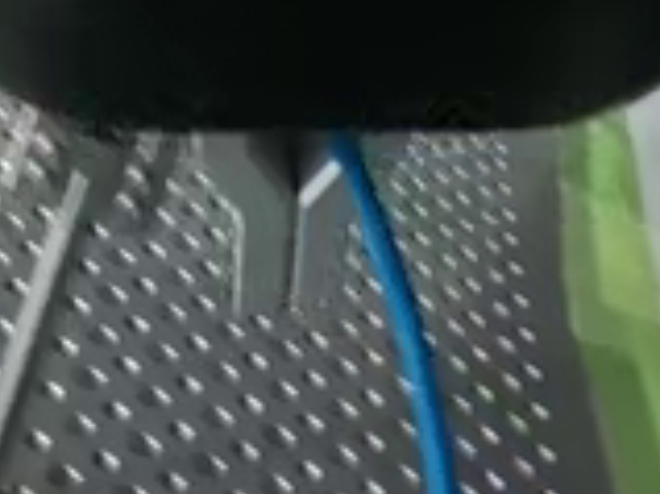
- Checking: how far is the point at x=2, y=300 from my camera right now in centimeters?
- approximately 37.7 centimetres
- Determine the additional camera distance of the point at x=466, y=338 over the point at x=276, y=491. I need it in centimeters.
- approximately 9.0 centimetres
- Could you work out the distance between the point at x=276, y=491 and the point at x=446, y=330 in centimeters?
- approximately 11.4 centimetres
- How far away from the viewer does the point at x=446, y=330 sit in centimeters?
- approximately 45.5 centimetres
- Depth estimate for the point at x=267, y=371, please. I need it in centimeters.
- approximately 39.9 centimetres
